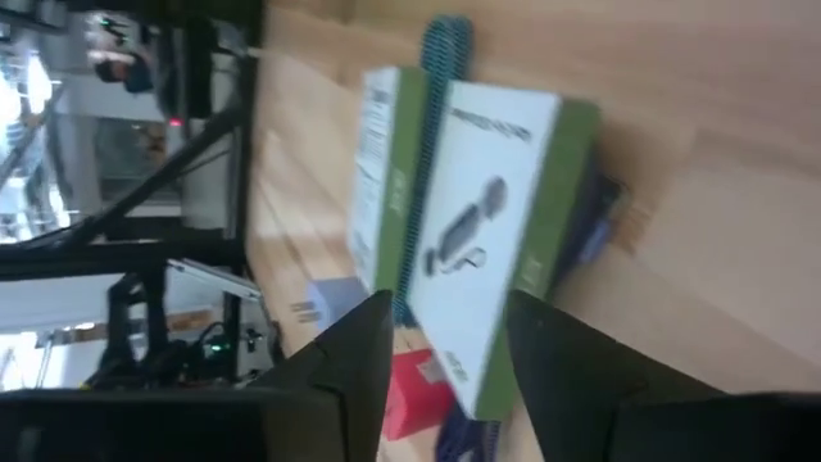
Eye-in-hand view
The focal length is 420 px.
(1) Tell me the gap between the fingertips and the slim teal stick located at x=447, y=77.
a: 90 mm
b: 131 mm
Solution: b
